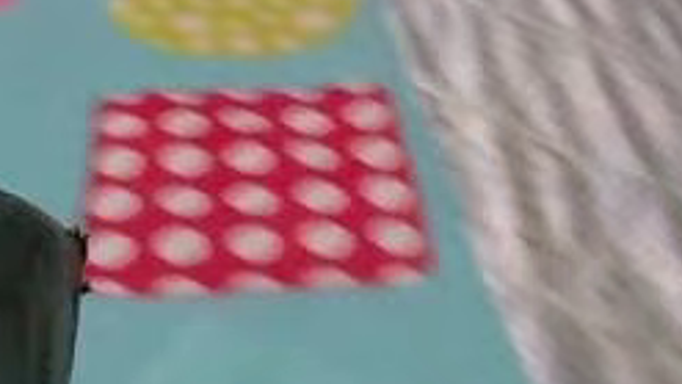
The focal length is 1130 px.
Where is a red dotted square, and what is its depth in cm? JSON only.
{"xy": [216, 189], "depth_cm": 46.6}
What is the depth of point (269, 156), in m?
0.487
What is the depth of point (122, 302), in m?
0.406
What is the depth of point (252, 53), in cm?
56.1
